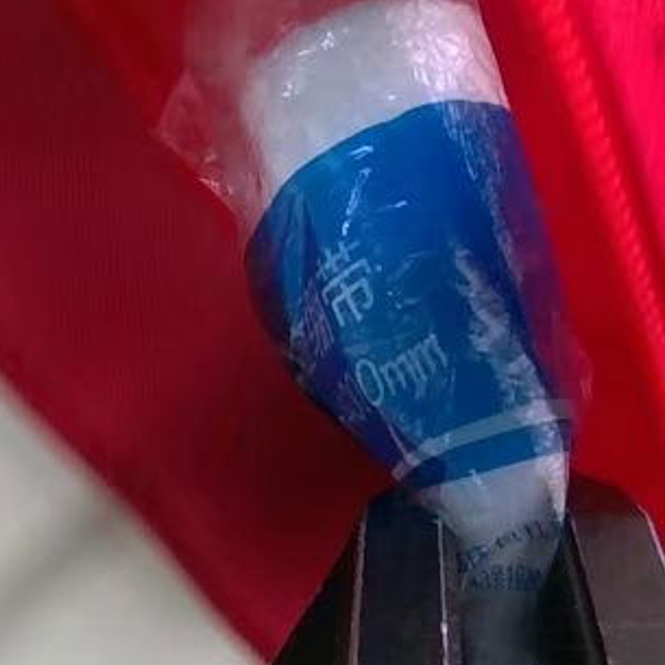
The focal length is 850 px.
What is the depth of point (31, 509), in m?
0.10
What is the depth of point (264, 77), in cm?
7.8
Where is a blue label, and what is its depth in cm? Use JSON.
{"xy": [397, 260], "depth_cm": 7.3}
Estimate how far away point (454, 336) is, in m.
0.07
